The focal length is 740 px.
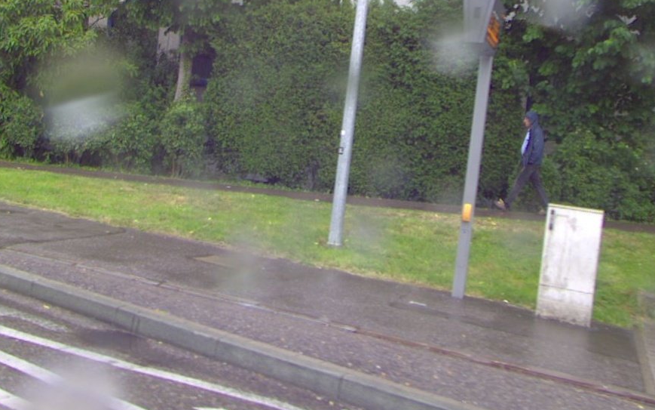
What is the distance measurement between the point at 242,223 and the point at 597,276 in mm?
5214

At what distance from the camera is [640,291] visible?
9.17m

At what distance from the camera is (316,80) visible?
49.9 feet

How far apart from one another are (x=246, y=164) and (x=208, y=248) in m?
6.14

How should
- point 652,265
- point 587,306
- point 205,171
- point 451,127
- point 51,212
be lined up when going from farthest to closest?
point 205,171
point 451,127
point 51,212
point 652,265
point 587,306

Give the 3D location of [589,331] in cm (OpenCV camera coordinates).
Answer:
(265, 122, 791)

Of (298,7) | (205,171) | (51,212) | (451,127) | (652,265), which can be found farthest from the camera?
(205,171)

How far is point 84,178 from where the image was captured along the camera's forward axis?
44.6 ft

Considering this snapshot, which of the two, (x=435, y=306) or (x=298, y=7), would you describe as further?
(x=298, y=7)

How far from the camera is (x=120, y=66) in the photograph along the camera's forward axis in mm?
16807

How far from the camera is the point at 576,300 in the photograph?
8.00 m

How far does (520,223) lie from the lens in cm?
1148

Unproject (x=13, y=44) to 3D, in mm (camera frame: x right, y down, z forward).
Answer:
(-6855, -3355, 15596)

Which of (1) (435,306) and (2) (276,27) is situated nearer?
(1) (435,306)

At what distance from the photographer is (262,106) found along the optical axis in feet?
50.7

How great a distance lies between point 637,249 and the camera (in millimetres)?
10624

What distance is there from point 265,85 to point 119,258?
7.93 m

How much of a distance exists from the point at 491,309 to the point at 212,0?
10409mm

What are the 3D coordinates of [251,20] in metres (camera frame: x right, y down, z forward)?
(-1.65, -3.83, 15.71)

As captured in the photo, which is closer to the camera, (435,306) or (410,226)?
(435,306)

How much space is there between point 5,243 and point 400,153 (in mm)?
8600

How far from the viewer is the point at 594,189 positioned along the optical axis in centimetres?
1396

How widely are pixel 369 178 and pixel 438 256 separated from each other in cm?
499
